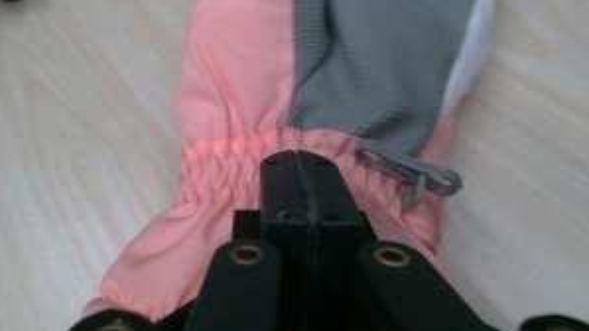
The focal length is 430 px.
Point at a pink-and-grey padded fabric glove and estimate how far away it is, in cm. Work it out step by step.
Position in the image: (337, 50)
Endpoints: (180, 94), (449, 148)
Span in the image = √((449 - 180)² + (148 - 94)²) = 274 px
True span ≈ 9.7 cm
Distance from the camera = focal length · true span / span in the image = 430 · 9.7 / 274 = 15.2 cm
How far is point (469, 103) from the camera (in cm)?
15.5
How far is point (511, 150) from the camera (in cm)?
14.6
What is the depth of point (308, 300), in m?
0.08
